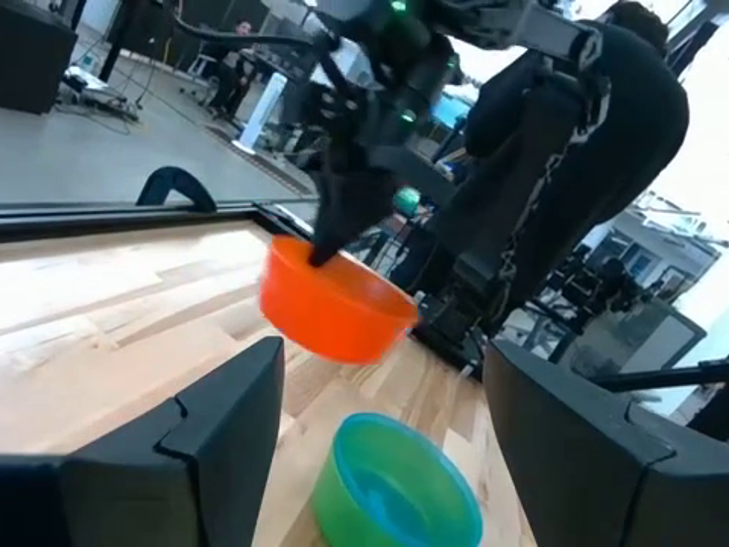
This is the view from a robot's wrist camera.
How far off is the spot at 220,90 from whoever took this picture, in centimeters? Return JSON.
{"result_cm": 527.2}
How far from the camera would you say the spot at 255,146 is, in centimeters? Return JSON.
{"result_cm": 521.3}
Am I right that the spot at 283,295 is closer to the camera than the spot at 143,134, or not? Return JSON.
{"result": true}
